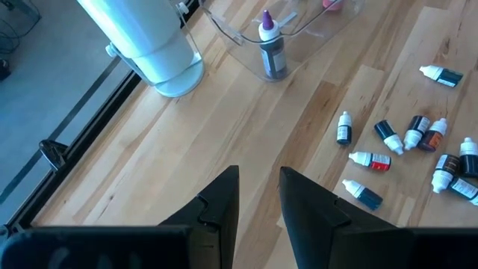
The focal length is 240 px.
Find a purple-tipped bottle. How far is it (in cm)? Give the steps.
Position in the image: (269, 31)
Edges: (260, 46), (283, 43)
Apparent span = √((283 − 260)² + (46 − 43)²) = 23 px
Physical span ≈ 3.3 cm
Distance from the camera = focal length × physical span / apparent span = 240 × 3.3 / 23 = 34.4 cm
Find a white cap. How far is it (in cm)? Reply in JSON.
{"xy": [465, 148], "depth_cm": 29.0}
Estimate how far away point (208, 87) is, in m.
0.44
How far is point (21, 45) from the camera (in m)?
2.25
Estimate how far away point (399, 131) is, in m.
0.33
